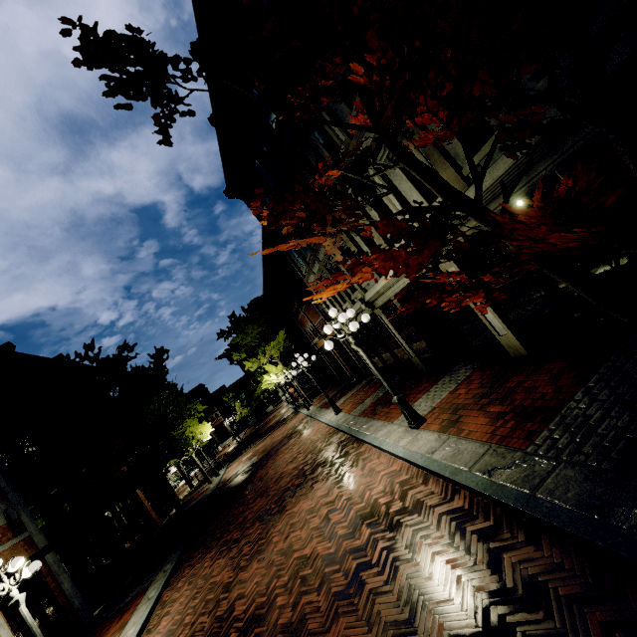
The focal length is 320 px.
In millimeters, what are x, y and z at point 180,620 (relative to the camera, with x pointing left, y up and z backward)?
(3292, -7213, -7605)

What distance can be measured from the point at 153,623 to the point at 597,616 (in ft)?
34.7

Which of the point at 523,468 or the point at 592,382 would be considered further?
the point at 592,382

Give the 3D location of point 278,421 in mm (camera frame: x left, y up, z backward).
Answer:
(4323, -11047, -34156)

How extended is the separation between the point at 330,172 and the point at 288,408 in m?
36.8

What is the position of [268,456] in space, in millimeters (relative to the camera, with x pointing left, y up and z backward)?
(3063, -8399, -19406)

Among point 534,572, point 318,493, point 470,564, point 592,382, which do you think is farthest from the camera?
point 318,493

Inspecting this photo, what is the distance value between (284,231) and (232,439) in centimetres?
5788

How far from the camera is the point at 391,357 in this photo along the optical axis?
48.3ft

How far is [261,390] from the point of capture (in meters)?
60.2

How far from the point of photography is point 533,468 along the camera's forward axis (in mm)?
4250

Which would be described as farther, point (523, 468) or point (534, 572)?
point (523, 468)

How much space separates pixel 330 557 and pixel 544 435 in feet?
13.8

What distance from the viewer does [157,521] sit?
22.0m

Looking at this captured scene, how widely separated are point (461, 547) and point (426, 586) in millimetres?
640

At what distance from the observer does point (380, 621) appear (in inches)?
154

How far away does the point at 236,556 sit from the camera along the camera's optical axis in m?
8.78

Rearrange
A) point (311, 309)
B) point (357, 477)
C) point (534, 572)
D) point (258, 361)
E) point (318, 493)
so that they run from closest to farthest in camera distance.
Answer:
1. point (534, 572)
2. point (357, 477)
3. point (318, 493)
4. point (311, 309)
5. point (258, 361)

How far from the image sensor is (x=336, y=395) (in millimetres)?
21719

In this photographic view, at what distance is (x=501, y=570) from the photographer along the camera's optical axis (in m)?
3.48

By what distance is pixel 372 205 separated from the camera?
9.29m

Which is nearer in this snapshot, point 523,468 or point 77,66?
point 77,66

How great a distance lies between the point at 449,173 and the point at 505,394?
15.2 feet
